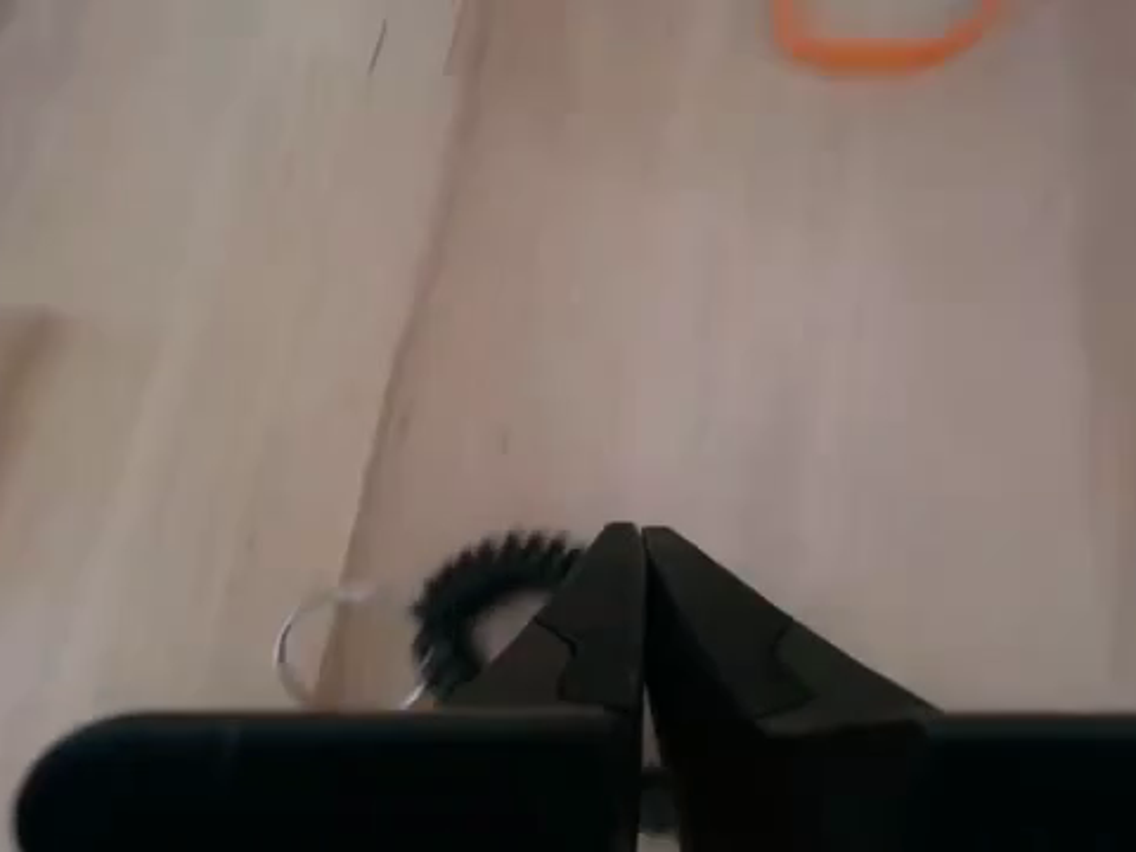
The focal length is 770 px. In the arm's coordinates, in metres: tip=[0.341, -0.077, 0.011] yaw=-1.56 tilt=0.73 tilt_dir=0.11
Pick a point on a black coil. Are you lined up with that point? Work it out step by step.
Black coil: pixel (517, 569)
Spot straight below the gripper: (644, 589)
Gap right in the image: about -0.020 m
Gap up in the image: about 0.003 m
Image right, in the arm's axes = (cos(yaw), sin(yaw)) = (cos(-1.56), sin(-1.56)) = (0.011, -1.000)
Image up, in the arm's axes = (-sin(yaw), cos(yaw)) = (1.000, 0.011)
Move = gap right * image right + gap up * image up = -0.020 * (0.011, -1.000) + 0.003 * (1.000, 0.011) = (0.003, 0.020) m
New position = tip + move = (0.341, -0.077) + (0.003, 0.020) = (0.344, -0.057) m
Distance to move = sqrt(0.003^2 + 0.020^2) = 0.02022 m
Lined up (within 0.02 m)? 0.02022 >= 0.02, so no
